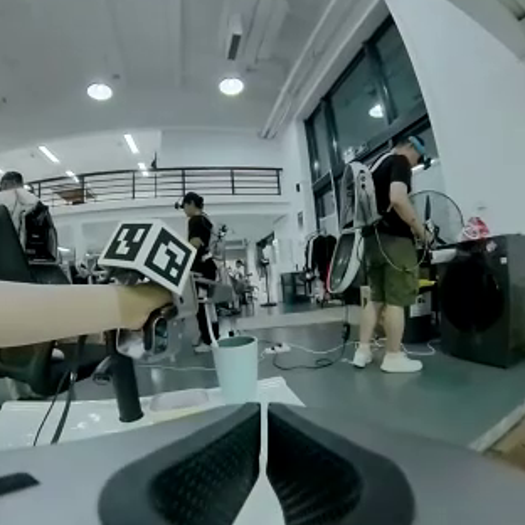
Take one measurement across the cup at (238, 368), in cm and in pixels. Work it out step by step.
Real size ≈ 7.6 cm
Endpoints: (216, 370), (258, 368)
Size in the image = sqrt((258 - 216)^2 + (370 - 368)^2) = 42 px
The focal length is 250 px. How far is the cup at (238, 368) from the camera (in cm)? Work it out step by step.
Distance = focal length * real size / size in the image = 250 * 7.6 / 42 = 45.2 cm
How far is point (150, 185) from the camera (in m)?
6.292
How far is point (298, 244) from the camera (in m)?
6.454
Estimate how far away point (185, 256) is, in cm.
30.0
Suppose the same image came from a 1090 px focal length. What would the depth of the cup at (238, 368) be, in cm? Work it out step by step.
Distance = focal length * real size / size in the image = 1090 * 7.6 / 42 = 197.2 cm
